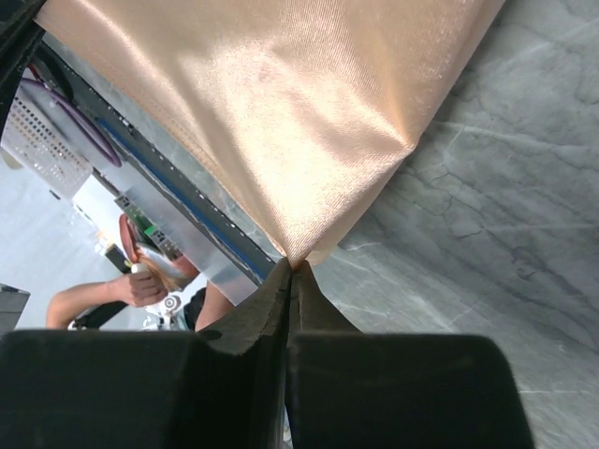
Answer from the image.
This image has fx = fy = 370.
| the napkin at (281, 112) depth | 12.5 centimeters |
| farther target (point (162, 189), point (580, 237)) | point (162, 189) |
| point (26, 273) depth | 248.6 centimeters |
